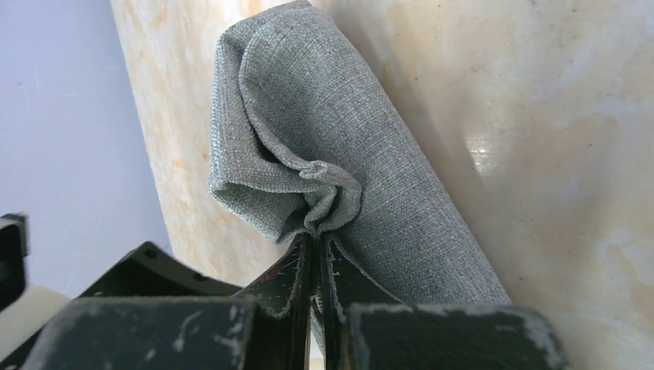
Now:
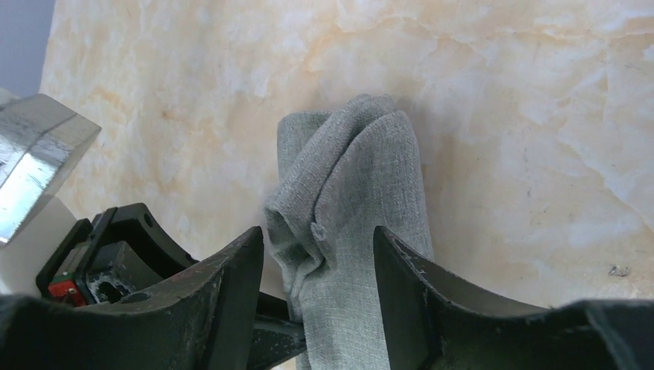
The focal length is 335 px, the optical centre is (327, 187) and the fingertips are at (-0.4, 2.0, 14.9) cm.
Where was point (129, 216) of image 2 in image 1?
[129, 256]
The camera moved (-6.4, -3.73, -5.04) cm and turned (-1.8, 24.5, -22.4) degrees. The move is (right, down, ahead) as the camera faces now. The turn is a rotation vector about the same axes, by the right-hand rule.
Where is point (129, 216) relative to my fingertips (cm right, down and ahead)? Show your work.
Match in image 1: (129, 256)
Lens distortion: small
Without the rotation = (129, 256) rotated by (1.8, -24.5, 22.4) degrees = (-167, 118)
Disparity in x = -167 − 129 = -296 px
Pixels from centre = -167 − 327 = -494 px
Depth = (focal length × move right − pixels from centre × move ahead) ÷ disparity = (335 × (-6.4) − (-494) × (-5.04)) ÷ (-296) = (-2144 − 2489.76) ÷ (-296) = -4633.76 ÷ (-296) = 15.7 cm
Right of the camera = (x − centre x) × depth ÷ focal length = (129 − 327) × 15.7 ÷ 335 = -9.3 cm
Down from the camera = (y − centre y) × depth ÷ focal length = (216 − 187) × 15.7 ÷ 335 = 1.4 cm
From the fingertips = (right, down, depth) − fingertips = (-9.3, 1.4, 15.7) − (-0.4, 2.0, 14.9) = (-8.9, -0.6, 0.8) cm
Between the fingers? no
